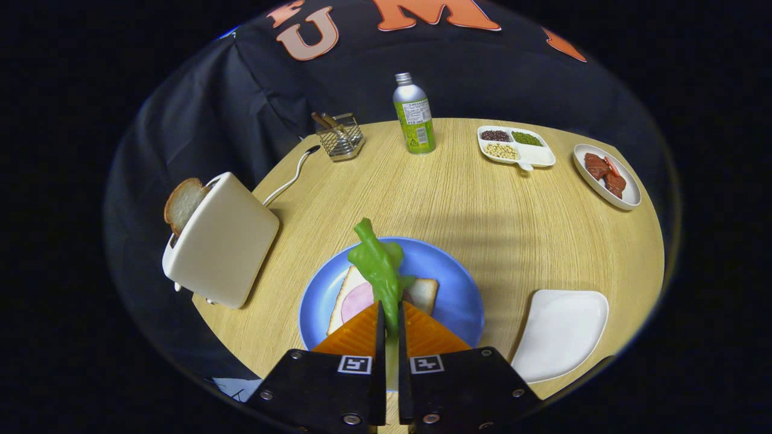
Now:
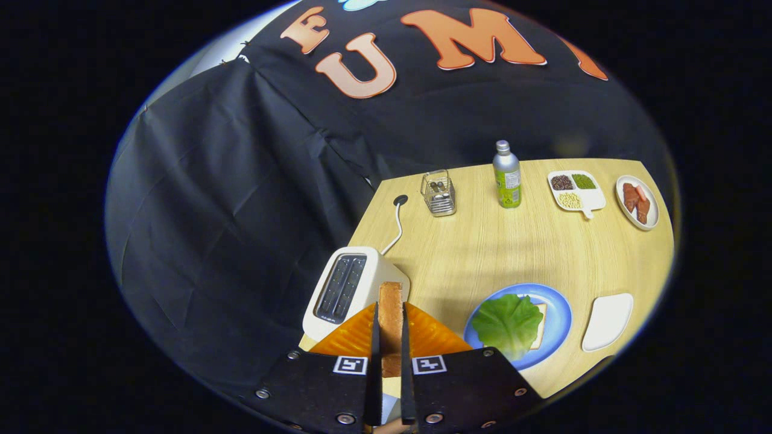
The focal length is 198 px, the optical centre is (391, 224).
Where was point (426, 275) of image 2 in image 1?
[299, 219]
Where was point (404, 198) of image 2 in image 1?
[317, 147]
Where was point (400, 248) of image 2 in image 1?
[288, 193]
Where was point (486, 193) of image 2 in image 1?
[398, 141]
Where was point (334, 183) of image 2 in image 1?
[266, 140]
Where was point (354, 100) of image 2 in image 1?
[299, 62]
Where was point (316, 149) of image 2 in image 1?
[256, 107]
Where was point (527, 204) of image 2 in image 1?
[442, 151]
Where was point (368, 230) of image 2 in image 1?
[271, 178]
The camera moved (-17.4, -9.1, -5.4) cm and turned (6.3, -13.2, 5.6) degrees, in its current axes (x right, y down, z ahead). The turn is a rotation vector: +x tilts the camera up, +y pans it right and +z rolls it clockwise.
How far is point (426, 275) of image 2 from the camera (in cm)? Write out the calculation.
In image 1: (299, 219)
Lens distortion: too large to triangulate
Estimated depth: about 44.6 cm
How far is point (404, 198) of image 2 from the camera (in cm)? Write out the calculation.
In image 1: (317, 147)
Lens distortion: too large to triangulate
Estimated depth: about 69.1 cm
